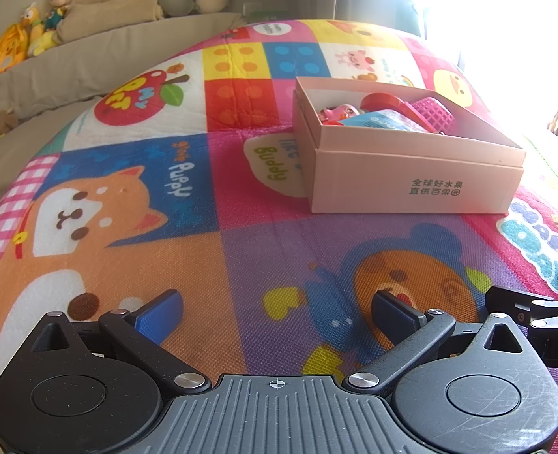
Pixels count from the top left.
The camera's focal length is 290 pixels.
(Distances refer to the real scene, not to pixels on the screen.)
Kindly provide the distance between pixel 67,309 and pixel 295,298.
~14.0 cm
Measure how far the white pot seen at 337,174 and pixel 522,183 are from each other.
no white pot in this image
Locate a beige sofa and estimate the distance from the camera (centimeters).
78,65, 84.0 cm
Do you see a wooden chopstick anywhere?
nope
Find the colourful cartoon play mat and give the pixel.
157,183
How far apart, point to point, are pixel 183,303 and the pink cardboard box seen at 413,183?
~17.8 cm
